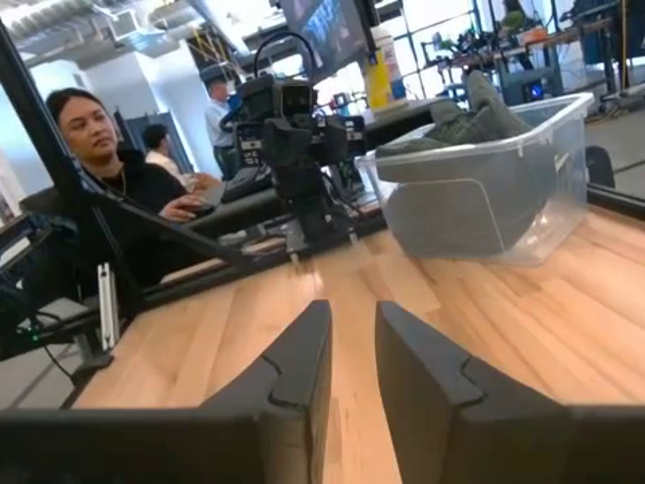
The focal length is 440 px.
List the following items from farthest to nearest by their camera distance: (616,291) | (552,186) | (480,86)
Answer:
(480,86)
(552,186)
(616,291)

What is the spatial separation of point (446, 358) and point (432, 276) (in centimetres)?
48.8

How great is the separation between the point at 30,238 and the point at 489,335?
924 mm

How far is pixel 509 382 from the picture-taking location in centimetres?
6.7

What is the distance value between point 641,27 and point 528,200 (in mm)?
4962

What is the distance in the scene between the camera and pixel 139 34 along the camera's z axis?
4980 millimetres

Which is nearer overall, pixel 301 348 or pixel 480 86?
pixel 301 348

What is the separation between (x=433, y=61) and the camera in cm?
505.2

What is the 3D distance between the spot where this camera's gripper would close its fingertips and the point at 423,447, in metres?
0.04

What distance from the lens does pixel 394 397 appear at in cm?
8.8

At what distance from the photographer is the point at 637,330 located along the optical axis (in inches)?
13.69

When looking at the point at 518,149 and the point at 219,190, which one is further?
the point at 219,190

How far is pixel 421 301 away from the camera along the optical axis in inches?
19.60

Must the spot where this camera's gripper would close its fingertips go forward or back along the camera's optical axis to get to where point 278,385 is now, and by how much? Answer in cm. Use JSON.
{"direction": "back", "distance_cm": 4.5}

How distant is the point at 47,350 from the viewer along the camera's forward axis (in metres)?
0.78

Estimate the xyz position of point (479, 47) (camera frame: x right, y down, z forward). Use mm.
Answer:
(1751, -2169, 4906)

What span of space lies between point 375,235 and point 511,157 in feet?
1.09

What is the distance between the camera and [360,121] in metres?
0.61

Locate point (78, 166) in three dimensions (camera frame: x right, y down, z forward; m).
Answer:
(-0.410, -0.128, 0.726)

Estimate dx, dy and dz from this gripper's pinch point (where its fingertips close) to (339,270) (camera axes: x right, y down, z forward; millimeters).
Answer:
(17, 24, 551)

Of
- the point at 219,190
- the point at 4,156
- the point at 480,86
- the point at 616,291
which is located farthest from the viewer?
the point at 4,156

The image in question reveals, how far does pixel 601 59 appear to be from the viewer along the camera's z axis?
438.1 cm

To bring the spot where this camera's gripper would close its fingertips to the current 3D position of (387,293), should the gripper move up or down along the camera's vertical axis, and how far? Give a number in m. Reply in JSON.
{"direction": "down", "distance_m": 0.045}

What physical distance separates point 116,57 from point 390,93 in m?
4.93

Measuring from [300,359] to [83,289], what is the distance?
1.50 metres

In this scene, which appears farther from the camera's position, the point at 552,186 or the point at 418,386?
the point at 552,186

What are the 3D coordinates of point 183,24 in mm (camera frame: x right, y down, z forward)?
(-1653, -2578, 5159)
